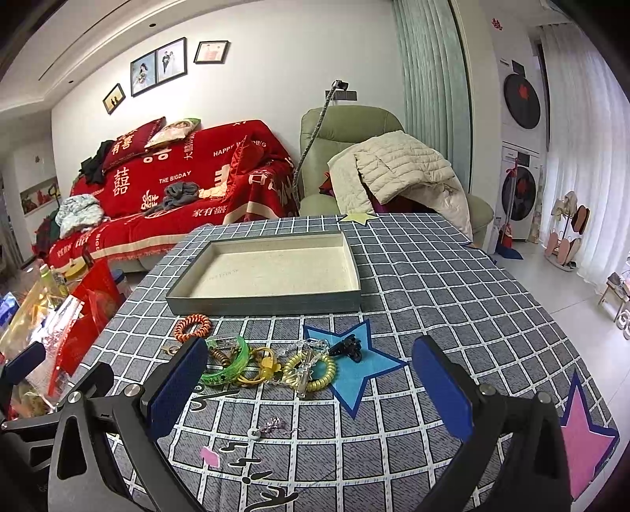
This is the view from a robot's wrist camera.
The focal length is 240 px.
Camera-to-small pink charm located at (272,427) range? 18.9cm
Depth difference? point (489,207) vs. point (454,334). 69.0cm
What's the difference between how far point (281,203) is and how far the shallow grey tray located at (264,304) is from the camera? 82.9cm
